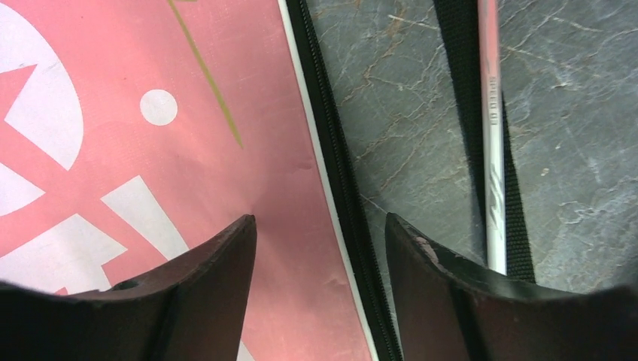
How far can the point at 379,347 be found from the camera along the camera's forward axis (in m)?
0.159

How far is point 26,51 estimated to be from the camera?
0.470ft

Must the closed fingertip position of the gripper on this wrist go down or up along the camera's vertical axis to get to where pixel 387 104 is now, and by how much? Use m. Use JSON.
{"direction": "up", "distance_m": 0.054}

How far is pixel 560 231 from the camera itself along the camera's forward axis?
0.480ft

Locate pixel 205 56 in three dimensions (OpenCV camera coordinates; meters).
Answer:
(-0.051, -0.054, 0.140)

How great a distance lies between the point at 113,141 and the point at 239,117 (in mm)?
59

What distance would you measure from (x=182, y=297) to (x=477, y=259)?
133 millimetres

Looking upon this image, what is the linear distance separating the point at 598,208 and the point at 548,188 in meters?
0.023

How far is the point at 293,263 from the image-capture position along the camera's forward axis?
6.09 inches

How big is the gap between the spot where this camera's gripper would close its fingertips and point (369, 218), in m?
0.025

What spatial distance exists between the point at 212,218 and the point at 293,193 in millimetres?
40

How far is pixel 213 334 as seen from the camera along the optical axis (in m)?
0.091

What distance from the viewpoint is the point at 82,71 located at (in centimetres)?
14.4

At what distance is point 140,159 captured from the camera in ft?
0.488

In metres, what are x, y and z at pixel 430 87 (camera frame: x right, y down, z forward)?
(0.048, -0.042, 0.145)

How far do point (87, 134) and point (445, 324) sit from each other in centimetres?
16.4

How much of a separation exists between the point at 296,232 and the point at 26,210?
12.8 centimetres

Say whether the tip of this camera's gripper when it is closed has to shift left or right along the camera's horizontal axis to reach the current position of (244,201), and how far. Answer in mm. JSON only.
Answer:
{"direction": "left", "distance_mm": 35}

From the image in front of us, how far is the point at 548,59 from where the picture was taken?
0.449 ft

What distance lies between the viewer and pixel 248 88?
0.143 metres

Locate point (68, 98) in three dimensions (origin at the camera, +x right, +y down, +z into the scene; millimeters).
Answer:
(-115, -37, 146)

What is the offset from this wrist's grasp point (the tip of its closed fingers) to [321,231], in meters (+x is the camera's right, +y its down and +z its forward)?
(0.001, 0.005, 0.002)
